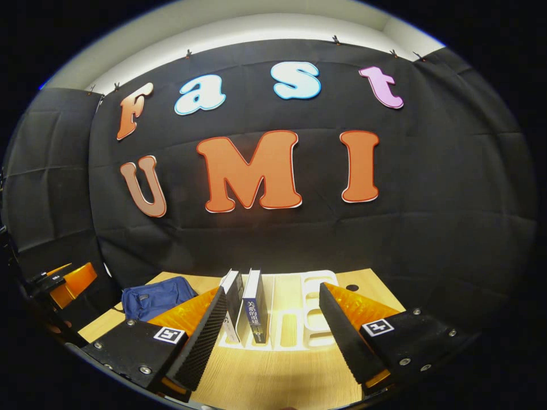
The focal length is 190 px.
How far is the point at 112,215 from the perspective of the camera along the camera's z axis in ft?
2.266

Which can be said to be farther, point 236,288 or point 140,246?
point 140,246

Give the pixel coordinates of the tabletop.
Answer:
(274, 376)

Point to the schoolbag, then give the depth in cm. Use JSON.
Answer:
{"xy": [155, 296], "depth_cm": 50.1}

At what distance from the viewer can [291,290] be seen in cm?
52.2

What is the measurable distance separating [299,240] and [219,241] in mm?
330

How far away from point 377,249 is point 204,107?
3.245ft

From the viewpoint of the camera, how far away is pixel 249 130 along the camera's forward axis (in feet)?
1.941

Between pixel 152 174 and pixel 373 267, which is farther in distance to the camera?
pixel 373 267

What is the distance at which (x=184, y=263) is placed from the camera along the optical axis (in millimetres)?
773

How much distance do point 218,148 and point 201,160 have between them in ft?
0.266

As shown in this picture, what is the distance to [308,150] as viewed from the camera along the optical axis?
0.608 m

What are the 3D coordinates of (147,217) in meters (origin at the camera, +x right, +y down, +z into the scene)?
(-0.593, 0.065, 0.714)

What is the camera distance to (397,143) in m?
0.592

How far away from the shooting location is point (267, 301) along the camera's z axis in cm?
54.0

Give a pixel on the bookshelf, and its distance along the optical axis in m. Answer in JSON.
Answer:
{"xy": [297, 310], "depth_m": 0.504}

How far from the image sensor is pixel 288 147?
1.967 ft

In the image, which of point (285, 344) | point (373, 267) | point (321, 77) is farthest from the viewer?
point (373, 267)

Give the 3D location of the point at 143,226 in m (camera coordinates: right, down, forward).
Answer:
(-0.630, 0.115, 0.721)

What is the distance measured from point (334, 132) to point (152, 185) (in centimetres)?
74.4
